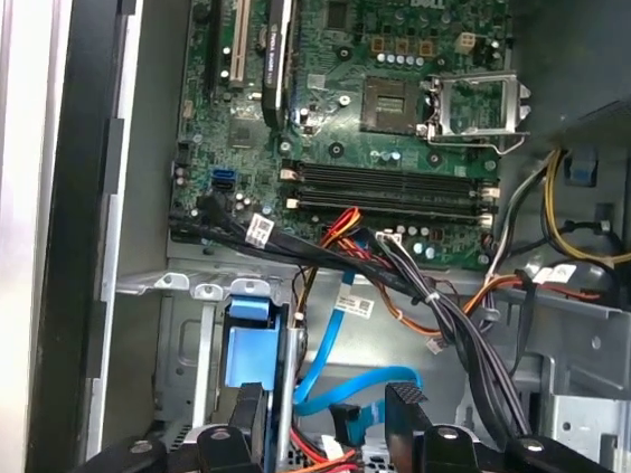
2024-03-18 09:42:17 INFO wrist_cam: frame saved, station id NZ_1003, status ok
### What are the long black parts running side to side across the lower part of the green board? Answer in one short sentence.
They are computer memory slots.

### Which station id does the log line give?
NZ_1003

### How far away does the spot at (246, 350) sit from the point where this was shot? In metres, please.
0.193

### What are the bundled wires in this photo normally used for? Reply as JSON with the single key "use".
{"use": "carrying power and signals between parts"}

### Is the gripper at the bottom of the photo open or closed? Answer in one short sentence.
The gripper is open.

